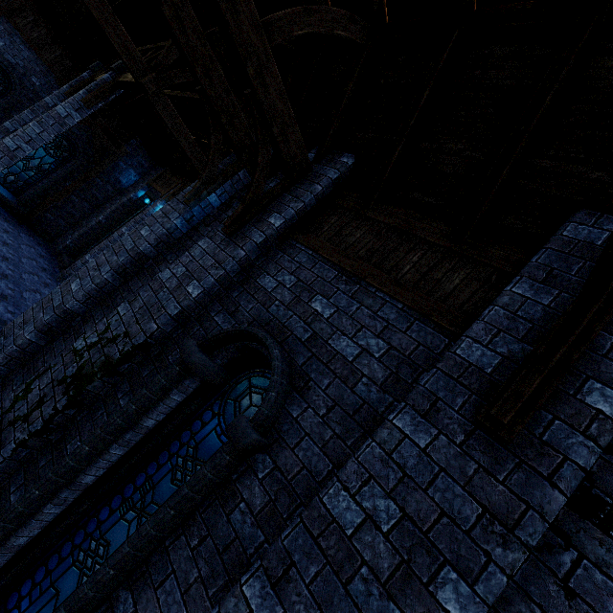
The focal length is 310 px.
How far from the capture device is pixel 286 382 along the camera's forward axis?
3043 mm

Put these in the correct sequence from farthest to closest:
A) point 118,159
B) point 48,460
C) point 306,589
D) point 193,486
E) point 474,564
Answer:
point 118,159
point 48,460
point 193,486
point 306,589
point 474,564

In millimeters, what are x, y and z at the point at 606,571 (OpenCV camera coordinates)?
(1699, 1499, 1734)

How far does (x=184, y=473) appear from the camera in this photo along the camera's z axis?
3.43m

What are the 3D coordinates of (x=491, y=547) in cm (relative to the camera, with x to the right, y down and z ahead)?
(105, 137, 174)

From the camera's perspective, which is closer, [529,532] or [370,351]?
[529,532]

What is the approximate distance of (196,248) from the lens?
183 inches

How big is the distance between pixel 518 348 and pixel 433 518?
1341mm

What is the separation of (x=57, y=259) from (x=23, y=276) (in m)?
4.87

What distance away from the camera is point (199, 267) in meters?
4.34

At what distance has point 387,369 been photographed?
2.84 metres

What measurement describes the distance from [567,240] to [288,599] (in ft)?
11.3

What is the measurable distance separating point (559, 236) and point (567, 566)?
2430mm

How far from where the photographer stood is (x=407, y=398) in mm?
2379

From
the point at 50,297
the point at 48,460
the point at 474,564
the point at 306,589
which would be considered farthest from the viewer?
the point at 50,297

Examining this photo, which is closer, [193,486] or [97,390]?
[193,486]

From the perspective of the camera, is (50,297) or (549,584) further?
(50,297)

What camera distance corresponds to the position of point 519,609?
1.76 metres

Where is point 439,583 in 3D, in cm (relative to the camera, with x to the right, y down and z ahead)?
(75, 156, 173)

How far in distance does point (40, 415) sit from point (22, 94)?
16.7 metres

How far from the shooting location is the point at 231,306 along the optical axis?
4.08 metres

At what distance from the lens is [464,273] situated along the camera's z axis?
10.3ft

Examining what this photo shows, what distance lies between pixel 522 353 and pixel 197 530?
298 cm
